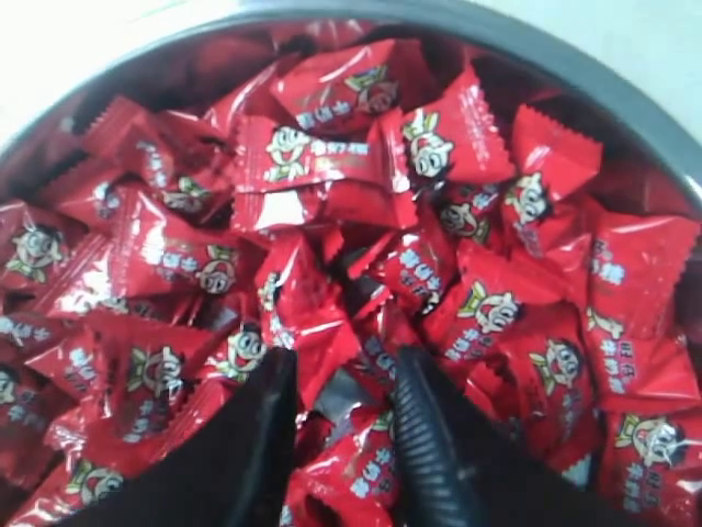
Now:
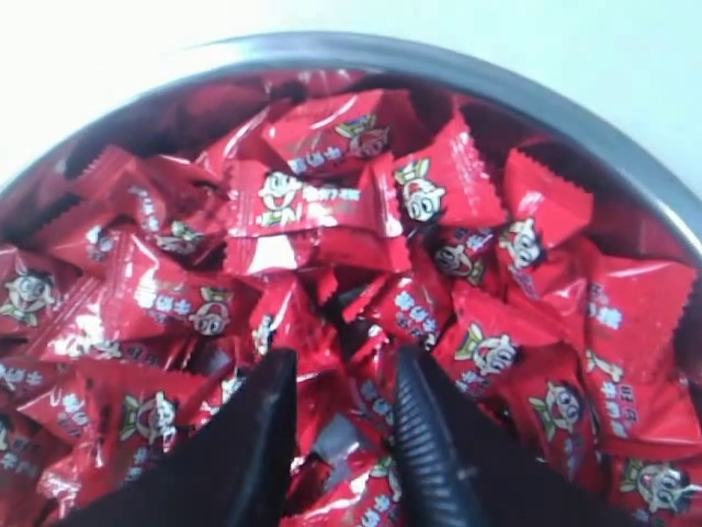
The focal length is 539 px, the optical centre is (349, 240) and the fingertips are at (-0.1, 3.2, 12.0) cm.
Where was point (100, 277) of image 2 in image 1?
[107, 234]
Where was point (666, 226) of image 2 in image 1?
[671, 179]
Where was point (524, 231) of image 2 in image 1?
[531, 185]
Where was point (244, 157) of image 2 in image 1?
[251, 112]
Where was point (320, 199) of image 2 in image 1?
[329, 153]
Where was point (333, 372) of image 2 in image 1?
[338, 328]
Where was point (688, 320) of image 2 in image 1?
[689, 275]
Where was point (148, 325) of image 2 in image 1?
[155, 283]
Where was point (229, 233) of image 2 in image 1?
[237, 189]
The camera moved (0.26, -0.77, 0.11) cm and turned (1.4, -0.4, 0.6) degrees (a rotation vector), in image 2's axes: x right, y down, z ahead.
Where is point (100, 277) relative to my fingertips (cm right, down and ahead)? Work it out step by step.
In image 1: (107, 234)
Lens distortion: small
Corrected for the turn = (107, 234) rotated by (-1.4, 0.4, -0.6) degrees = (112, 250)
Disparity in y = 250 - 277 = -27 px
Pixels from centre = 250 - 240 = 10 px
Depth = (focal length * move down - pixels from centre * move ahead) / disparity = (539 * (-0.77) - 10 * 0.11) / (-27) = (-415.03 - 1.1) / (-27) = -416.13 / (-27) = 15.4 cm
Right of the camera = (x - centre x) * depth / focal length = (100 - 349) * 15.4 / 539 = -7.1 cm
Down from the camera = (y - centre y) * depth / focal length = (277 - 240) * 15.4 / 539 = 1.1 cm
Offset = (right, down, depth) - fingertips = (-7.1, 1.1, 15.4) - (-0.1, 3.2, 12.0) = (-7.0, -2.1, 3.4) cm
Would the fingertips close on that exact spot? no
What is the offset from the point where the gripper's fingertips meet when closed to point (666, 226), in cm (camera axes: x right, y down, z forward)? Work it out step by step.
In image 1: (671, 179)
Lens distortion: small
Corrected for the turn = (671, 179) rotated by (-1.4, 0.4, -0.6) degrees = (675, 189)
Disparity in y = 189 - 226 = -37 px
Pixels from centre = 189 - 240 = -51 px
Depth = (focal length * move down - pixels from centre * move ahead) / disparity = (539 * (-0.77) - (-51) * 0.11) / (-37) = (-415.03 - (-5.61)) / (-37) = -409.42 / (-37) = 11.1 cm
Right of the camera = (x - centre x) * depth / focal length = (666 - 349) * 11.1 / 539 = 6.5 cm
Down from the camera = (y - centre y) * depth / focal length = (226 - 240) * 11.1 / 539 = -0.3 cm
Offset = (right, down, depth) - fingertips = (6.5, -0.3, 11.1) - (-0.1, 3.2, 12.0) = (6.6, -3.5, -0.9) cm
Would the fingertips close on that exact spot? no
